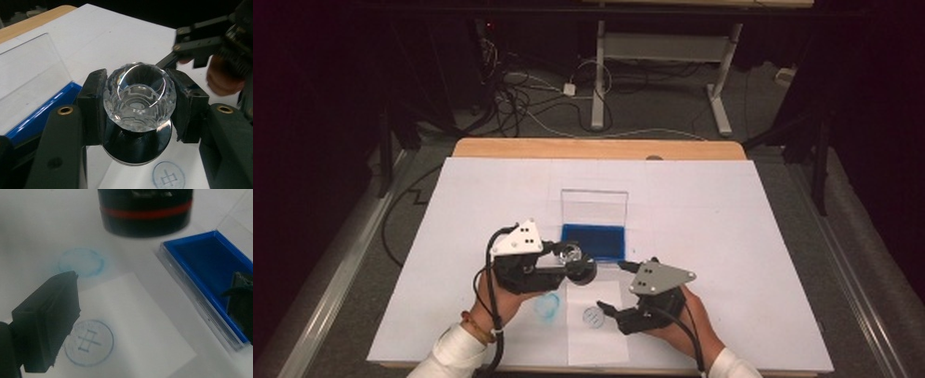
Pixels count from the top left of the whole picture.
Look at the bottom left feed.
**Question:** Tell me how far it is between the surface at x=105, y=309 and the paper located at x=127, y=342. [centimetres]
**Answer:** 3.7 centimetres

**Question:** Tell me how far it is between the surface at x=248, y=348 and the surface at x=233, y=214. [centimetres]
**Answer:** 24.0 centimetres

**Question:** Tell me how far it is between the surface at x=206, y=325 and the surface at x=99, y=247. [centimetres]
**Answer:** 14.6 centimetres

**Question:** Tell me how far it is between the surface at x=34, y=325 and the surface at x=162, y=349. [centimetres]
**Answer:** 12.6 centimetres

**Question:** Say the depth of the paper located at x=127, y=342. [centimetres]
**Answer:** 17.1 centimetres

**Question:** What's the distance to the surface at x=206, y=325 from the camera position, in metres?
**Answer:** 0.186 metres

